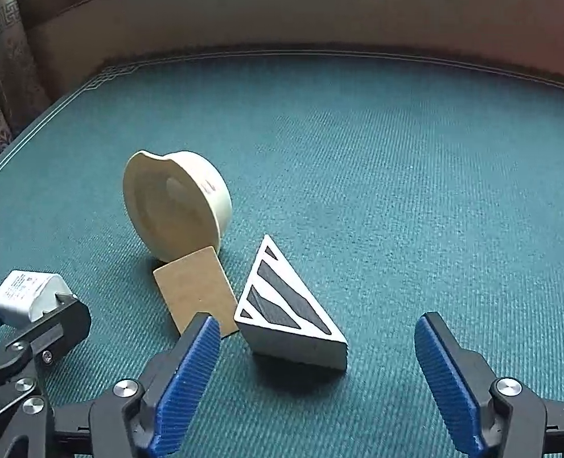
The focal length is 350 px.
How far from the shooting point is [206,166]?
6.10 inches

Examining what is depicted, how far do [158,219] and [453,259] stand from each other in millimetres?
149

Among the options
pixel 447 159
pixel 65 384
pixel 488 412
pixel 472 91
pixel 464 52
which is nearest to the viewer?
pixel 488 412

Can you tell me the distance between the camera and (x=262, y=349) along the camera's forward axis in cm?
13.8

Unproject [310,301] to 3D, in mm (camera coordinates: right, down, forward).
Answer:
(10, 26, 124)

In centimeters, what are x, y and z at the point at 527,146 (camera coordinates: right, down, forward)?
(18.1, -6.2, 21.0)

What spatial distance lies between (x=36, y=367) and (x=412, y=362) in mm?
145

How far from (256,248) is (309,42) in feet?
1.017

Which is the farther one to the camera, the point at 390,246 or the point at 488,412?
the point at 390,246

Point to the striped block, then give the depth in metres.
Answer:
[286, 313], 0.122 metres

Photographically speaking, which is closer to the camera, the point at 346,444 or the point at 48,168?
the point at 346,444

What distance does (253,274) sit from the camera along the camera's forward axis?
135mm

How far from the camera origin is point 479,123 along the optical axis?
235 mm

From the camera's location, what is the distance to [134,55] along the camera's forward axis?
461 millimetres

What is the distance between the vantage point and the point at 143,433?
0.066 meters

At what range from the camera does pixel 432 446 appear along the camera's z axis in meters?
0.105

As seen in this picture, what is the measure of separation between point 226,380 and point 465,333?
10.4 cm

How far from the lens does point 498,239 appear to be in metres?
0.162
